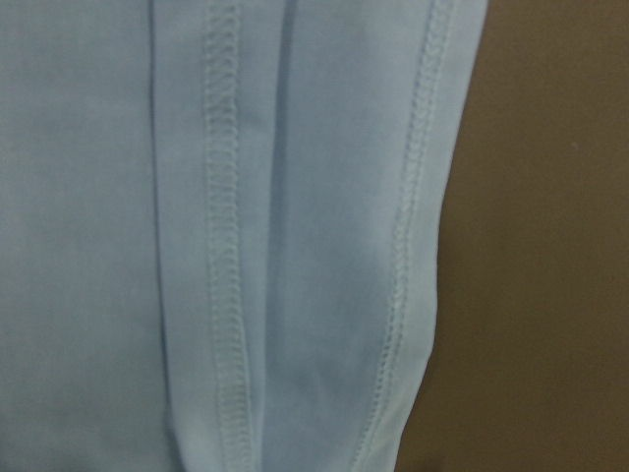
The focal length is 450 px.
Hey, which is nearer the camera, the spot at pixel <16, 82> or the spot at pixel <520, 97>?
Answer: The spot at pixel <16, 82>.
How much distance separates the camera from the spot at pixel <572, 204>? Answer in inches. No need to be exact. Spell it out.
Answer: Six inches.
The spot at pixel <572, 204> is how far from the spot at pixel <28, 238>? Answer in inches. No need to be exact. Spell it out.
Answer: Six inches.
Compute the norm of the vector from the spot at pixel <318, 308> to the spot at pixel <15, 447>. Answer in inches. No need to be exact. Spell it out.
Answer: Three inches.
